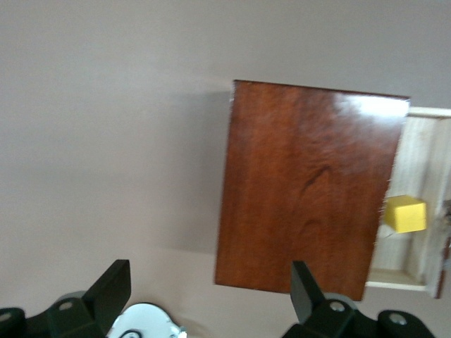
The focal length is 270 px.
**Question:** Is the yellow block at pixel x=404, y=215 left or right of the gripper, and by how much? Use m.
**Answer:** 0.314 m to the right.

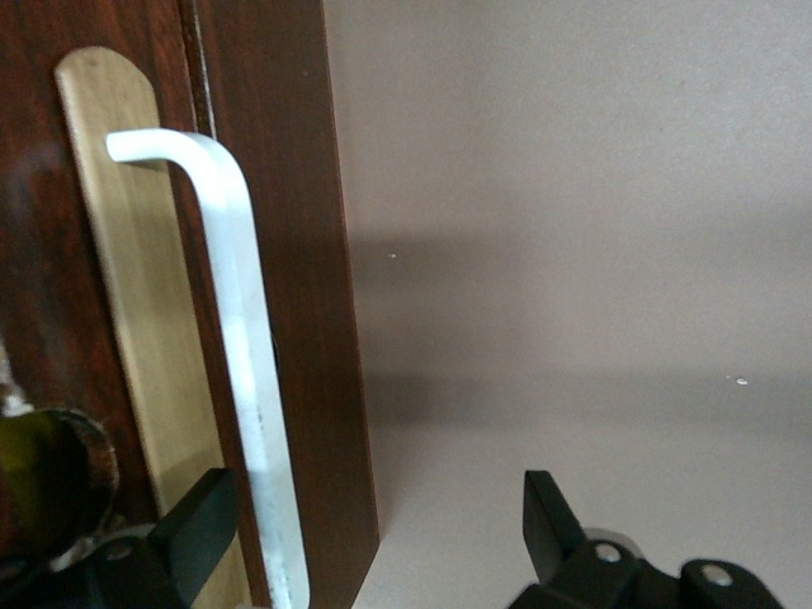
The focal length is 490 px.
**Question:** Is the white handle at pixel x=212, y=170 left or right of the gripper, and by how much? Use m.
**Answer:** 0.038 m to the left.

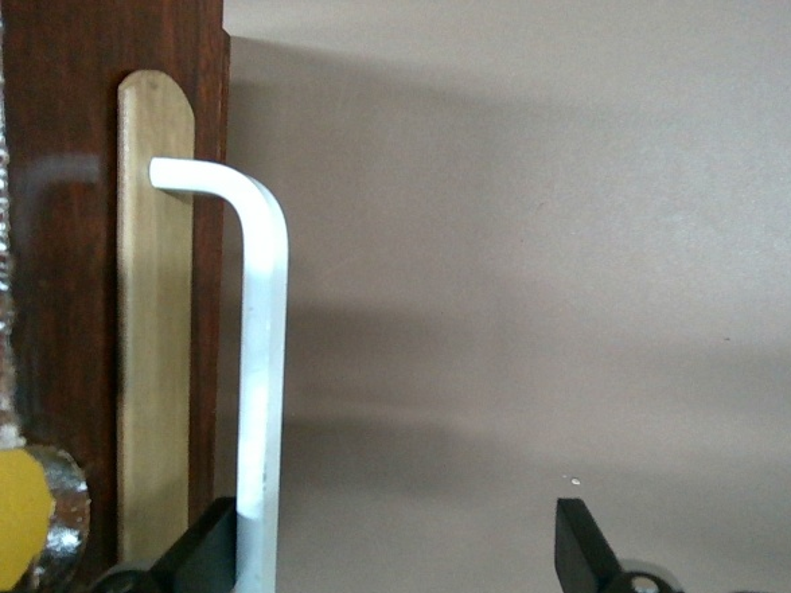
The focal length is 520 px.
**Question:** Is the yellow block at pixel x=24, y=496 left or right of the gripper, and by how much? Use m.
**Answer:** 0.083 m to the left.

